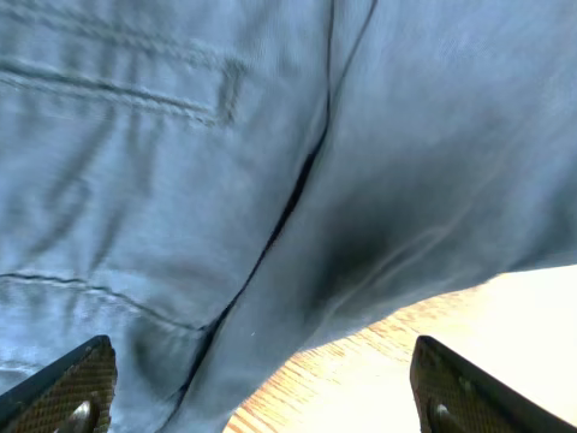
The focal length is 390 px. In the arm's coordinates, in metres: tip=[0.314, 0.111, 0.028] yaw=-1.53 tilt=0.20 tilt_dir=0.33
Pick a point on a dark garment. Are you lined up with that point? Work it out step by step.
Dark garment: at (114, 203)
Spot straight below the gripper: (267, 315)
Error right in the picture ≈ -0.042 m
Error up in the picture ≈ 0.034 m
Picture right, in the arm's axes = (cos(yaw), sin(yaw)) = (cos(-1.53), sin(-1.53)) = (0.041, -0.999)
Picture up, in the arm's axes = (-sin(yaw), cos(yaw)) = (0.999, 0.041)
Move = error right × picture right + error up × picture up = -0.042 × (0.041, -0.999) + 0.034 × (0.999, 0.041) = (0.032, 0.043) m
Goal = tip + move = (0.314, 0.111) + (0.032, 0.043) = (0.346, 0.154) m
Distance to move = √(0.032² + 0.043²) = 0.054 m
Lined up (within 0.02 m)? 0.054 ≥ 0.02, so no
